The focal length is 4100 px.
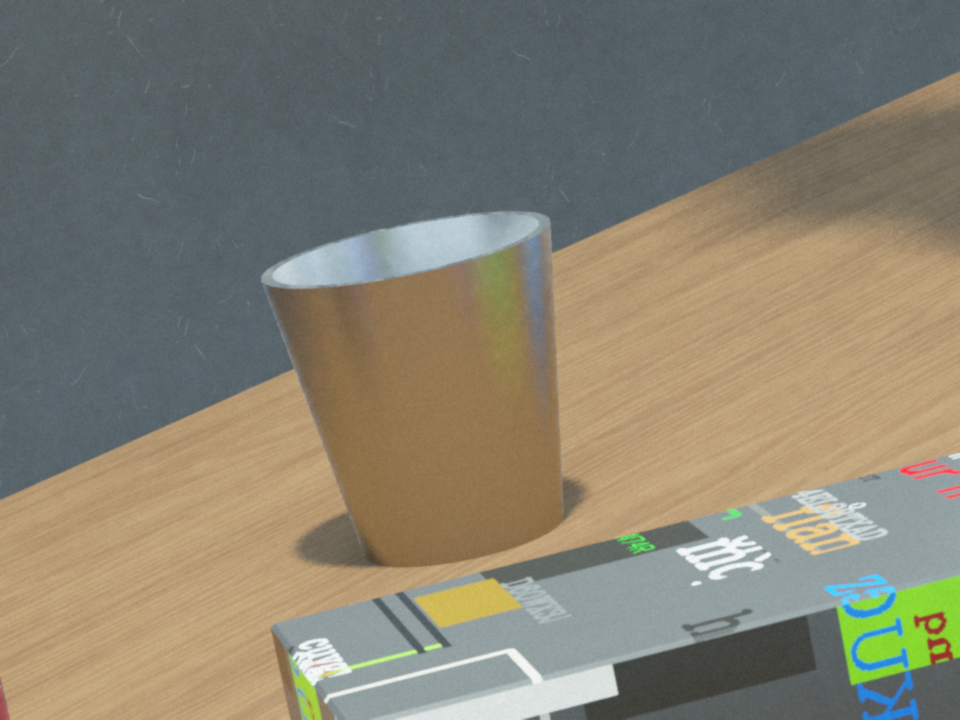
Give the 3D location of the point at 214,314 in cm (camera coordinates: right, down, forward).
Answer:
(-9.1, -1.6, 141.3)

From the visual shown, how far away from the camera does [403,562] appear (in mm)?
1029

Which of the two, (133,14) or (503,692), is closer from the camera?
(503,692)

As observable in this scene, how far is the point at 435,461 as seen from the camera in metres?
1.014

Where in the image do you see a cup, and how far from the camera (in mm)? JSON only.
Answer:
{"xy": [432, 381], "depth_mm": 1007}

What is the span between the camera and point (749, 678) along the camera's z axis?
2.156 ft

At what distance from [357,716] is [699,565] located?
3.04 inches

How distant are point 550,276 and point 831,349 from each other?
17.0 cm

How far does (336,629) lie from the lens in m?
0.702

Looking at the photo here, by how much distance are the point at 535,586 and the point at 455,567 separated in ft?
1.036

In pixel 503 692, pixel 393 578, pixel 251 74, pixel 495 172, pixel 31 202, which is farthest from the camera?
pixel 495 172

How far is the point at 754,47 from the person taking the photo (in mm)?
1672

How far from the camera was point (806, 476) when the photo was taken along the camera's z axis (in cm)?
103.9

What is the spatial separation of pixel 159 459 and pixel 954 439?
27.1 centimetres

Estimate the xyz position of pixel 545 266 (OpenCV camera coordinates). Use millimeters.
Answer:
(16, -23, 1023)

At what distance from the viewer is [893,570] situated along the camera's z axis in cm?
67.0

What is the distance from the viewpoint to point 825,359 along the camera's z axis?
3.821 feet

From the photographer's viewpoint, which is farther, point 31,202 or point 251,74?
point 251,74
